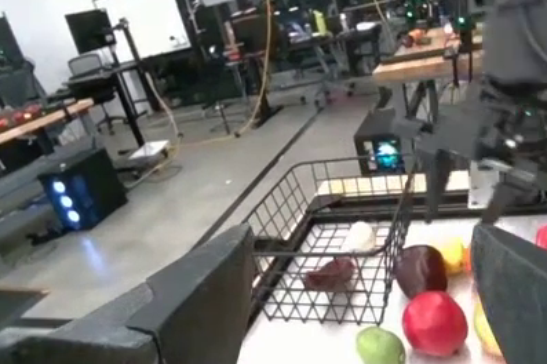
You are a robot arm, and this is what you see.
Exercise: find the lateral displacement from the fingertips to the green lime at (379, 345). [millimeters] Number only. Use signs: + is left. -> -51
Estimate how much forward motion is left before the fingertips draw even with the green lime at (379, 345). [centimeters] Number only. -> 28.5
